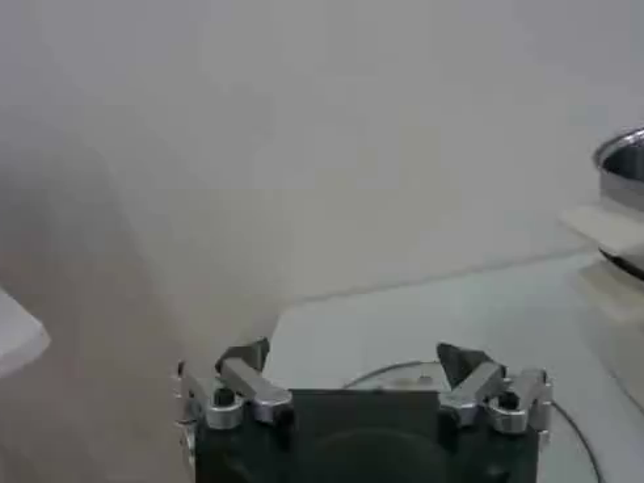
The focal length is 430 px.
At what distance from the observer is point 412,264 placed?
70.4cm

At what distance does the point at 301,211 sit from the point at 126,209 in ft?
1.005

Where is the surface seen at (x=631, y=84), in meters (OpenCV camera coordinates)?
(0.417, -0.211, 0.566)

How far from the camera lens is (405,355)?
1.791 feet

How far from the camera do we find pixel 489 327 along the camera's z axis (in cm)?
54.9

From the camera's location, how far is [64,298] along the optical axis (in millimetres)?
844

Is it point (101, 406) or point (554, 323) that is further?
point (101, 406)

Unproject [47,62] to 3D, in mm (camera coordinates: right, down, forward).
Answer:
(-426, -279, 681)

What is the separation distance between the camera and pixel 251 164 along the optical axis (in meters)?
0.686

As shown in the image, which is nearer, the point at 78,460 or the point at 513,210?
the point at 513,210

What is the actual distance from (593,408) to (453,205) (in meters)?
0.343

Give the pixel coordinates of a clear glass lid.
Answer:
(565,427)

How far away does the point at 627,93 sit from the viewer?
1.873 ft

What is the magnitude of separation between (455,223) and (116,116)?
1.847 feet

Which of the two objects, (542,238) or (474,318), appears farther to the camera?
(542,238)

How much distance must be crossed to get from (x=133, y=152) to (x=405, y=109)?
44.0 centimetres

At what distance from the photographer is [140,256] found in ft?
2.564

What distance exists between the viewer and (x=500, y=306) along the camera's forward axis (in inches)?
23.01
